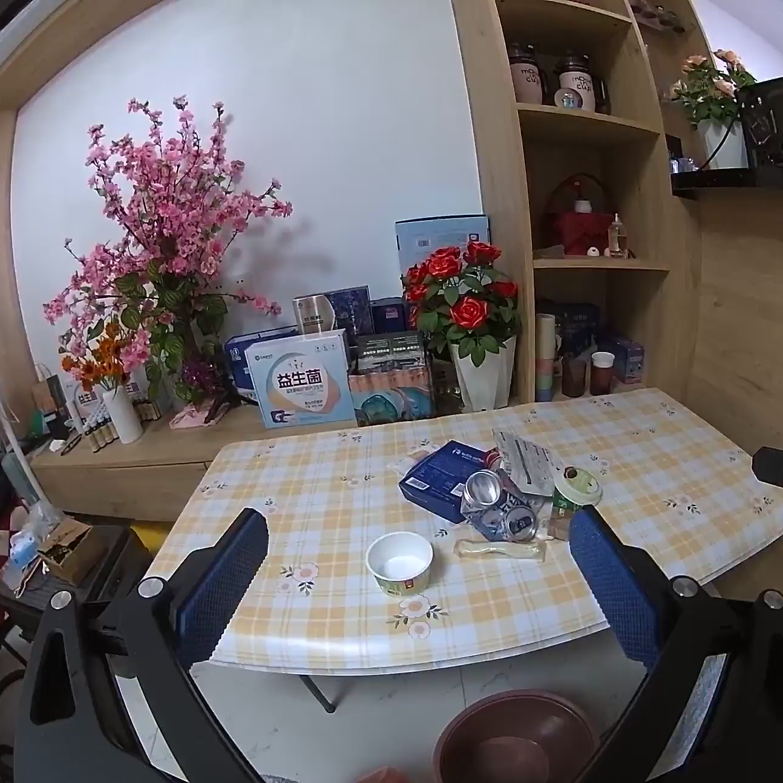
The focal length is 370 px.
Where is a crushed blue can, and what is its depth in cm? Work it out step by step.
Location: (496, 509)
Opposite edges: (473, 526), (520, 493)
Size in the image = sqrt((520 - 473)^2 + (526 - 493)^2) = 57 px
Real size ≈ 8.3 cm
Distance from the camera = focal length * real size / size in the image = 370 * 8.3 / 57 = 53.9 cm
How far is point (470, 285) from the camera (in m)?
0.75
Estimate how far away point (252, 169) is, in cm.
90.0
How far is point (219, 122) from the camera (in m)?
0.80
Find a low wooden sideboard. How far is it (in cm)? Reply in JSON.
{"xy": [146, 479], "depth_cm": 91.4}
